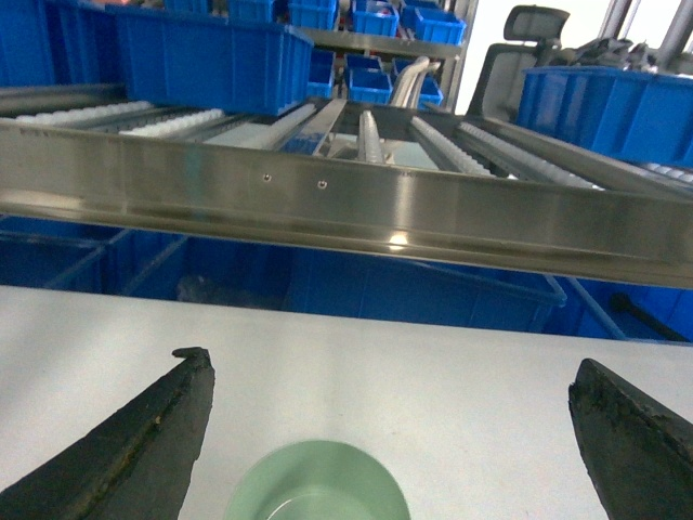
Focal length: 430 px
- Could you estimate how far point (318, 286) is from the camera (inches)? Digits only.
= 30
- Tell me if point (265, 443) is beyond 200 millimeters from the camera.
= Yes
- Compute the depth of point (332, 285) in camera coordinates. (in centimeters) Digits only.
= 76
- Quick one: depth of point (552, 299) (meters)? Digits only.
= 0.75
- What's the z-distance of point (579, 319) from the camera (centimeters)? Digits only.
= 79
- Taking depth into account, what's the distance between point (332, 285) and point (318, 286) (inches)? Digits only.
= 1
